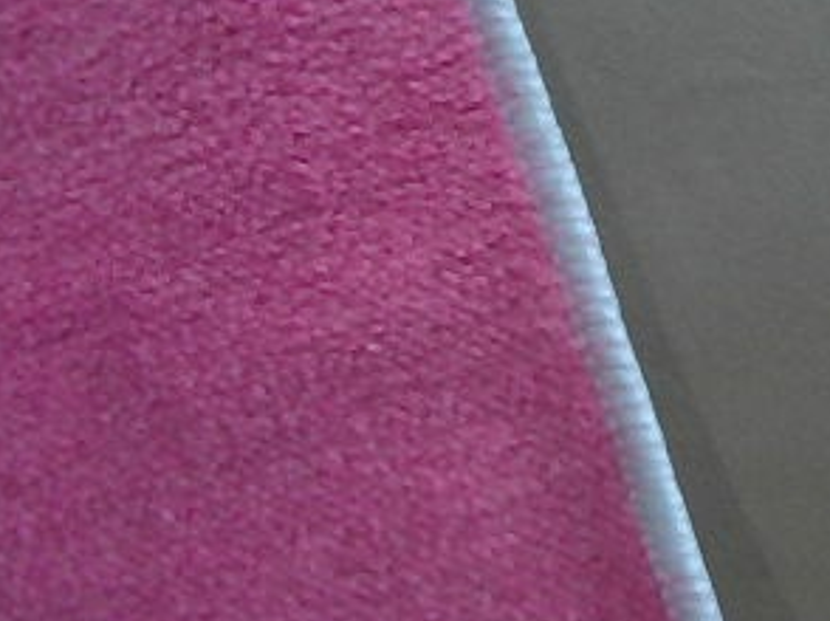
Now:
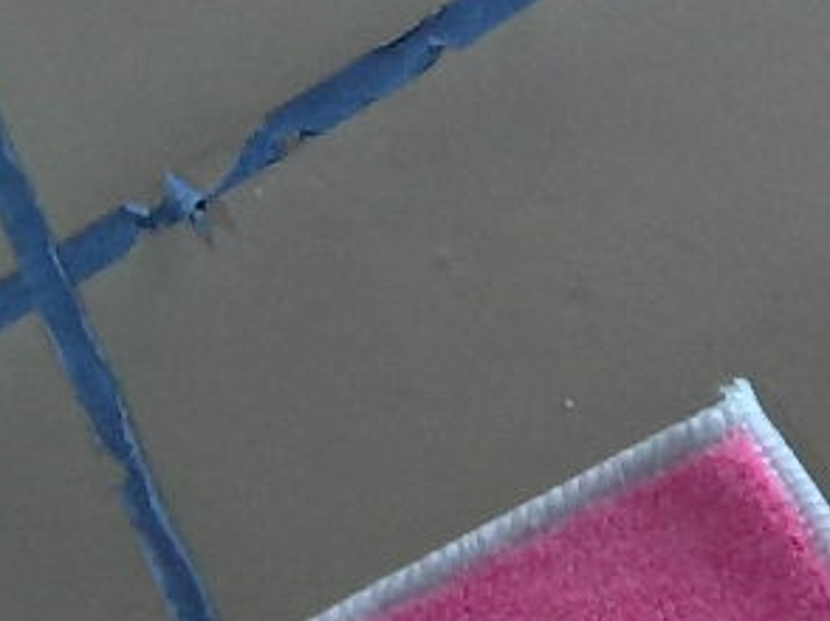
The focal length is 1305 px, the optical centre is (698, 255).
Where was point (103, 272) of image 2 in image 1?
out of view
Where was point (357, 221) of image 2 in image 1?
out of view
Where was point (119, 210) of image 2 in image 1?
out of view
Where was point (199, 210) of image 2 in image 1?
out of view
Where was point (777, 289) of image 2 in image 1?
out of view
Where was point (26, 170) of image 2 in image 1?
out of view
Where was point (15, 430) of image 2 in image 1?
out of view
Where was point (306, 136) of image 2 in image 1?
out of view
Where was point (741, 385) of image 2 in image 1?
out of view
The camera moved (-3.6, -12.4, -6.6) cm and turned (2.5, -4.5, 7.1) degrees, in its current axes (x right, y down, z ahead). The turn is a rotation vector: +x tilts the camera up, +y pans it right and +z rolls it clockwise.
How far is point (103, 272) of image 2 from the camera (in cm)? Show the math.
In image 1: out of view, so can't triangulate
Depth ≈ 28.2 cm
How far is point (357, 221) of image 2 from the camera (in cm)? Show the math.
In image 1: out of view, so can't triangulate
Depth ≈ 27.2 cm
